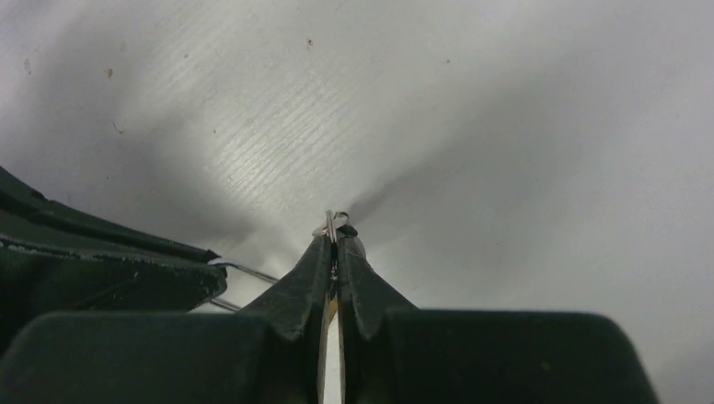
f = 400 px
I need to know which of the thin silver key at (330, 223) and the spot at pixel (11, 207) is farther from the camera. The thin silver key at (330, 223)
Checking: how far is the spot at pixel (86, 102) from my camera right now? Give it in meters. About 0.205 m
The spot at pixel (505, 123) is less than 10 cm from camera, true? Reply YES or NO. NO
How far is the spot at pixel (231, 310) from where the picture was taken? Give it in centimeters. About 22.4 cm
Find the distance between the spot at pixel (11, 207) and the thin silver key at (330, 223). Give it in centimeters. About 13.3 cm
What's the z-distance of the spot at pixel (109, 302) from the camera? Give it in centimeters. About 15.5 cm
